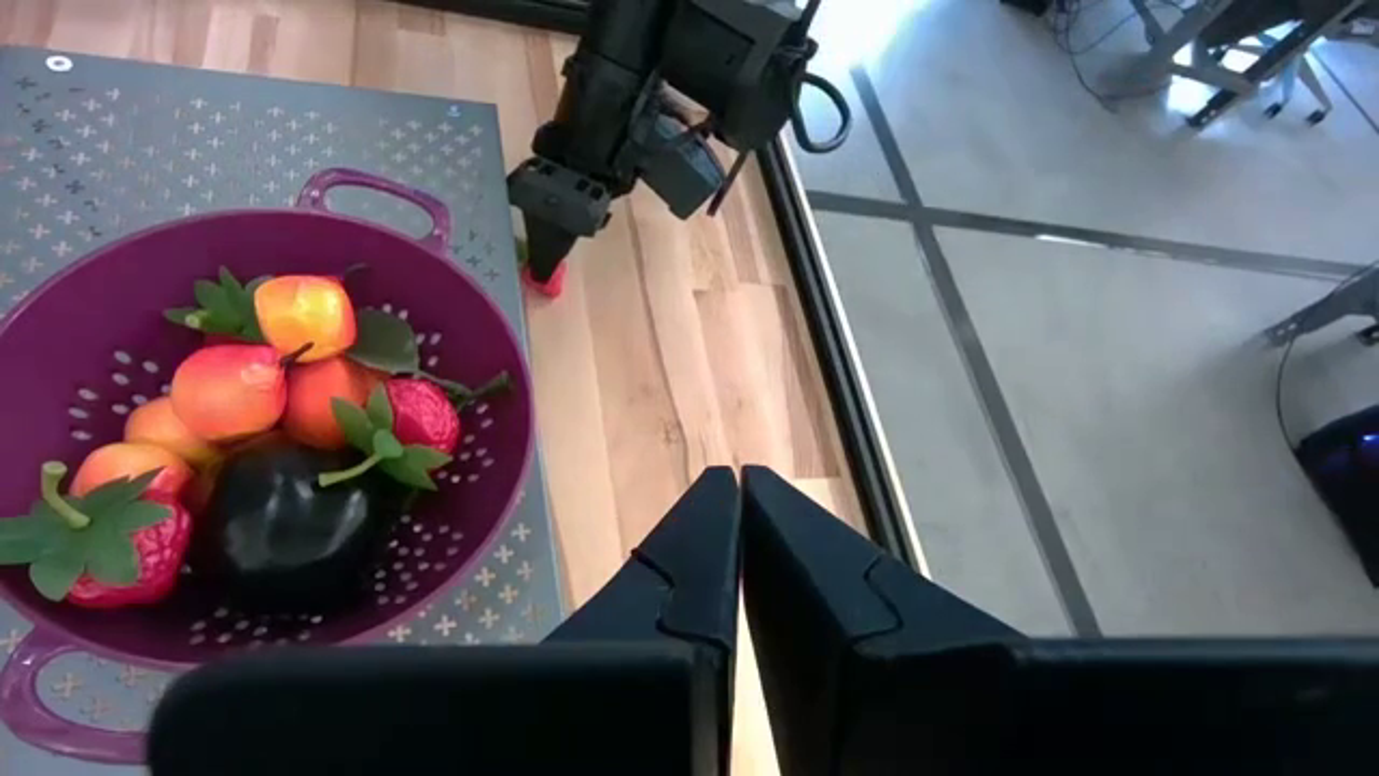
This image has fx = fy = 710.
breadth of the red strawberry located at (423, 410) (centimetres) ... 2
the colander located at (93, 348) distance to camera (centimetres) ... 21
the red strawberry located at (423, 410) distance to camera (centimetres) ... 22
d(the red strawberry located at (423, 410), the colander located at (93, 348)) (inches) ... 4
